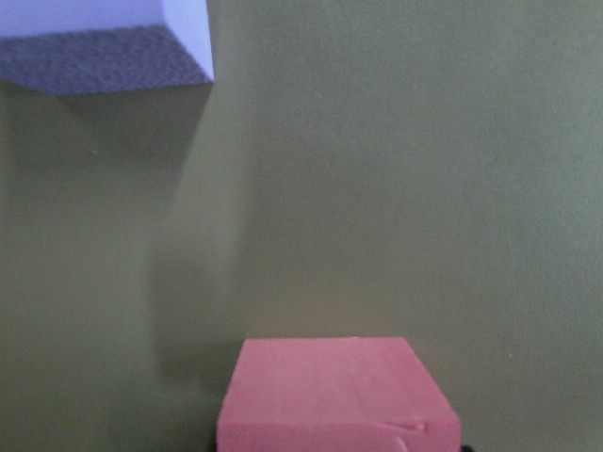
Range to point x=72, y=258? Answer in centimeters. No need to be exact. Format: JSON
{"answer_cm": 16}
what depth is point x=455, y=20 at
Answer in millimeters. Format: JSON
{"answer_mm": 159}
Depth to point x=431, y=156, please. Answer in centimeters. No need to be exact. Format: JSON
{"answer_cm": 16}
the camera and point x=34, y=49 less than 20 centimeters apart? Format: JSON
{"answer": true}
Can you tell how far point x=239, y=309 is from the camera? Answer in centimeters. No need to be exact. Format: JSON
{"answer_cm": 17}
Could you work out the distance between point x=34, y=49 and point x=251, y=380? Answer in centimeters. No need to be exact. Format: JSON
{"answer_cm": 11}
